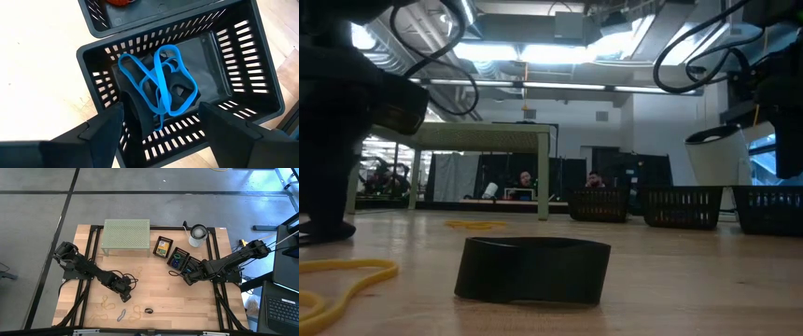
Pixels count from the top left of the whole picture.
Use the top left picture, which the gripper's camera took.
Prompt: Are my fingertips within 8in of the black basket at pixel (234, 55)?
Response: yes

